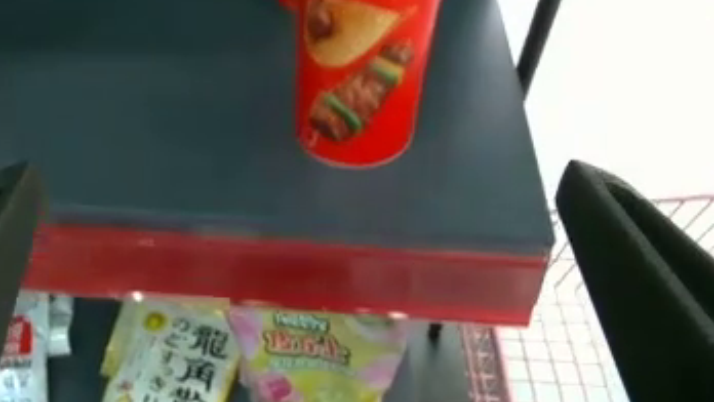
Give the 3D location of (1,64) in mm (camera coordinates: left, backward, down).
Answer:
(229, -401, -89)

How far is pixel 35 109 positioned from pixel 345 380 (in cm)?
38.2

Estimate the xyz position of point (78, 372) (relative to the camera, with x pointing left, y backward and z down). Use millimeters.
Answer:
(305, -695, 189)

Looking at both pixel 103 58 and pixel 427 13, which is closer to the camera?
pixel 427 13

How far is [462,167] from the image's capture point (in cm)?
37.5

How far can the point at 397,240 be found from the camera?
0.34m

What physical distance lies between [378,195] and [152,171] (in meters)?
0.12

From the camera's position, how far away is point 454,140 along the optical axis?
1.269ft

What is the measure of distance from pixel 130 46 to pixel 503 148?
0.796 feet

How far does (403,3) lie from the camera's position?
0.29m

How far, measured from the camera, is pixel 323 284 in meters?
0.34

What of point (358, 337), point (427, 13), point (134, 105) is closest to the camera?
point (427, 13)

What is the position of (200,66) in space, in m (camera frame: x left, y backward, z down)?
(0.100, -0.415, -0.085)

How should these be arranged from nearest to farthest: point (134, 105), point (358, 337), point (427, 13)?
point (427, 13)
point (134, 105)
point (358, 337)

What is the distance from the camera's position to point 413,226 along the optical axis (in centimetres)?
34.3

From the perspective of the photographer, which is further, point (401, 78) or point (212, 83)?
point (212, 83)

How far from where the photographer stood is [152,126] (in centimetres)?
37.4

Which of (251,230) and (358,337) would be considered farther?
(358,337)

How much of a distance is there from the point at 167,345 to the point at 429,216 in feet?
1.49

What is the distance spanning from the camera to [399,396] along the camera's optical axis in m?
0.73

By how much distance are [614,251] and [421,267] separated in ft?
0.75

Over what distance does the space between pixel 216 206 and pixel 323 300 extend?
0.07 m

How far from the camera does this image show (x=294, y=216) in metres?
0.34
